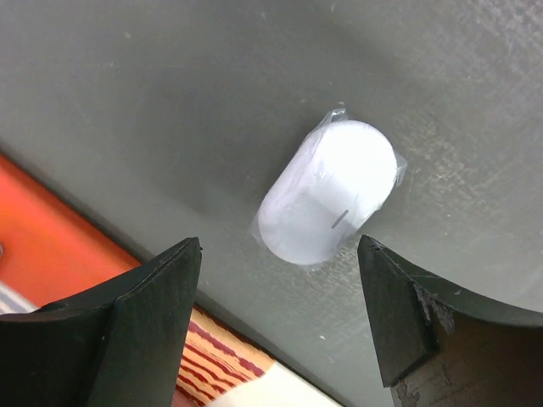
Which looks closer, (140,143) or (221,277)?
(140,143)

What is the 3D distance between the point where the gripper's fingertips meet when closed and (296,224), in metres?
0.021

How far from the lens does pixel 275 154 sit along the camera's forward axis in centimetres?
14.7

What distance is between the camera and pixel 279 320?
0.184 metres

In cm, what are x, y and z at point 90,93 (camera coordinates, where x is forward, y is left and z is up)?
(14.7, 8.3, 5.0)

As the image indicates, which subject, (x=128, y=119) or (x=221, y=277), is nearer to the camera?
(x=128, y=119)

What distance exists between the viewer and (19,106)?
155 mm

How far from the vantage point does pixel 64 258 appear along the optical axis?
0.580 feet

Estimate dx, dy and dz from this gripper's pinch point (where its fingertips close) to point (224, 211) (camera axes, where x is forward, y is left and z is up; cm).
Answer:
(1.2, 2.6, 1.6)

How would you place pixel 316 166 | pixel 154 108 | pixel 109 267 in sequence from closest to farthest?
pixel 316 166 < pixel 154 108 < pixel 109 267

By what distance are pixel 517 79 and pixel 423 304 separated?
9.8 centimetres

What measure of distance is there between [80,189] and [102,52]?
0.069m

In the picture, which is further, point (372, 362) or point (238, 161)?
point (372, 362)

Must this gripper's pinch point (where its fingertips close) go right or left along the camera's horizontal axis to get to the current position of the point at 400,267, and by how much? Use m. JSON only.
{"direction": "right", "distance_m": 0.040}

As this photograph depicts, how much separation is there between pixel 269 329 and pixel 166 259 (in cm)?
9.4

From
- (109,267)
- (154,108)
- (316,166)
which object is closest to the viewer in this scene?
(316,166)

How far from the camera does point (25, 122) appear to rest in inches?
6.19

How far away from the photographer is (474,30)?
118mm

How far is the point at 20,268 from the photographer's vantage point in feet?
0.621

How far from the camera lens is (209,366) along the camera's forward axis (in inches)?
7.69

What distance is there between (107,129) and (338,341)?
0.162m

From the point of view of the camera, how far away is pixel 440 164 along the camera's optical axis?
139 mm

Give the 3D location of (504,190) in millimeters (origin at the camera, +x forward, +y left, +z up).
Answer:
(139, -97, 6)

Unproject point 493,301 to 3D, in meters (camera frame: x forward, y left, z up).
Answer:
(0.082, -0.055, -0.024)

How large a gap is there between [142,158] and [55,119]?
0.045 metres

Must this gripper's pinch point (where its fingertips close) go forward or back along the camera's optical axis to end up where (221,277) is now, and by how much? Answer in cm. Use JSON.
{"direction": "forward", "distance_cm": 2.8}

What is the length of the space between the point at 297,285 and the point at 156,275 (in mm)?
88
